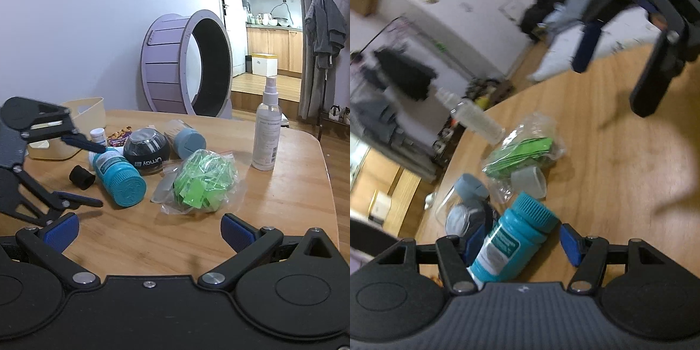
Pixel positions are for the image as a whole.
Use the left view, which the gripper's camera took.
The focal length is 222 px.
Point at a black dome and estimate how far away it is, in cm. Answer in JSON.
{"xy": [146, 150], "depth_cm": 31.0}
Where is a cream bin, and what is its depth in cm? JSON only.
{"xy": [87, 113], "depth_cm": 43.5}
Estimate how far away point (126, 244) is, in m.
0.221
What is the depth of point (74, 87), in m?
1.043
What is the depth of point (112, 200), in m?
0.286
